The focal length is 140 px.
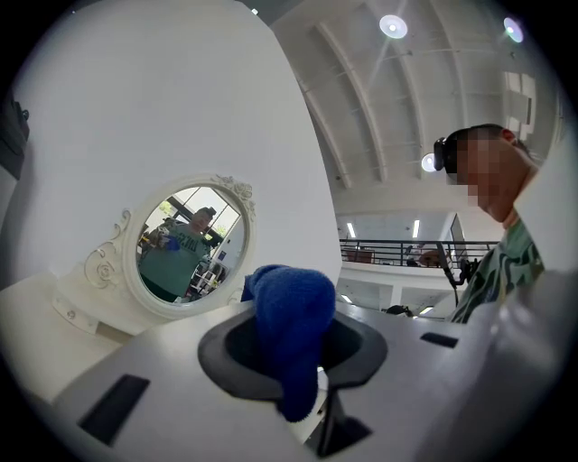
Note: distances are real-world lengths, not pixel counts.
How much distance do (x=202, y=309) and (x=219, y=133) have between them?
2.789ft

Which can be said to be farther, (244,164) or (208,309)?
(244,164)

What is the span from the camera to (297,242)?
1.10 m

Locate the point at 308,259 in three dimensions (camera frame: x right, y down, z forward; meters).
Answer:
(0.183, 0.270, 1.249)

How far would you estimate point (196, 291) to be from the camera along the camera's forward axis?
0.52m

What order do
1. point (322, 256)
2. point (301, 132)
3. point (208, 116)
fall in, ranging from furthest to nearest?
point (322, 256)
point (301, 132)
point (208, 116)

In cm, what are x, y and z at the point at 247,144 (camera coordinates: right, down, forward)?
(-23.9, -50.3, 70.5)

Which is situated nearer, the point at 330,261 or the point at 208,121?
the point at 208,121

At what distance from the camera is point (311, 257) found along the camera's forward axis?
1.29 metres

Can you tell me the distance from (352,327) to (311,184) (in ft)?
4.45

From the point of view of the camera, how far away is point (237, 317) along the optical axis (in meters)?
0.07

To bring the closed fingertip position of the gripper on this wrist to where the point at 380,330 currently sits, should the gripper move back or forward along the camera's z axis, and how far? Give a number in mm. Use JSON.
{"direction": "back", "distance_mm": 56}

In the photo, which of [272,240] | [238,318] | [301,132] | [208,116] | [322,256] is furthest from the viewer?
[322,256]

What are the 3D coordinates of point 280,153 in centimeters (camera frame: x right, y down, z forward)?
(-6.2, -57.2, 93.6)

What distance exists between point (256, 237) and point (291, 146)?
828 mm

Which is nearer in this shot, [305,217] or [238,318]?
[238,318]

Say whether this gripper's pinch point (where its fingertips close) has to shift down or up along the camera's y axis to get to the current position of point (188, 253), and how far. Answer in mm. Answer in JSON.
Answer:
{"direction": "down", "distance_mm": 45}

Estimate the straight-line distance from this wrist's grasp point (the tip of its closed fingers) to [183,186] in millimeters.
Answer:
594

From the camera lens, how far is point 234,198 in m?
0.66

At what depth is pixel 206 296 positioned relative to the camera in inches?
21.46

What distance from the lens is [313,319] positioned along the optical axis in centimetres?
7.1

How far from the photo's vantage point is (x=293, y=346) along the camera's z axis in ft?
0.22

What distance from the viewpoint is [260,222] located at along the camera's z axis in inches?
31.10

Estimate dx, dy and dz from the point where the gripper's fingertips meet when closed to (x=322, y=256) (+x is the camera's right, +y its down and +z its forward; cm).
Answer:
(38.2, 24.7, 141.3)

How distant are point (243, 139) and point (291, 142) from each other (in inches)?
20.49

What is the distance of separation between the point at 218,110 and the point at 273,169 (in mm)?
487

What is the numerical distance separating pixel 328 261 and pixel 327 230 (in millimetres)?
389
